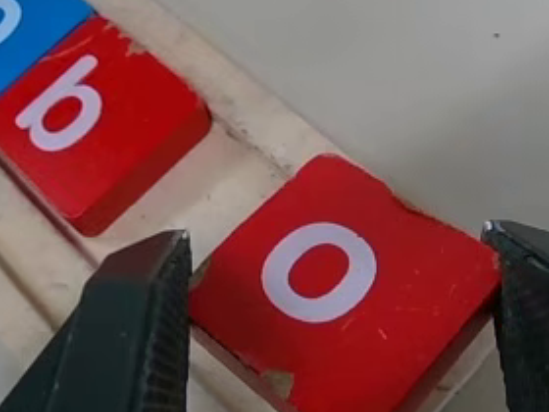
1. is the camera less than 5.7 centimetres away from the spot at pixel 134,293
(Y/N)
N.
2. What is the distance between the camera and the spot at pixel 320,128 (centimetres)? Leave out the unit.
14.1
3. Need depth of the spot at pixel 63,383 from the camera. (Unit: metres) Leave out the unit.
0.071
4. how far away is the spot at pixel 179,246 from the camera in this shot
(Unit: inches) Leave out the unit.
4.1
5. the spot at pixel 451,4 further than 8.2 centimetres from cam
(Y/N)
Y.
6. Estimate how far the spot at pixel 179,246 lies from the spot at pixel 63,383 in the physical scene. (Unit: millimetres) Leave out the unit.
36
